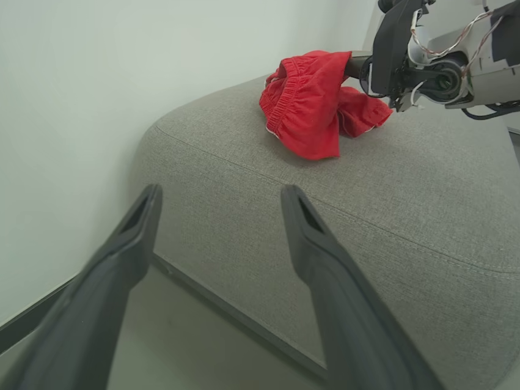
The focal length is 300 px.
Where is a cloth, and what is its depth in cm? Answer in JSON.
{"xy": [313, 107], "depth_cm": 33.5}
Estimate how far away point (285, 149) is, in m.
0.387
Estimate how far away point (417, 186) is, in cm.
33.7
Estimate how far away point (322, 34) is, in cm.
102.6
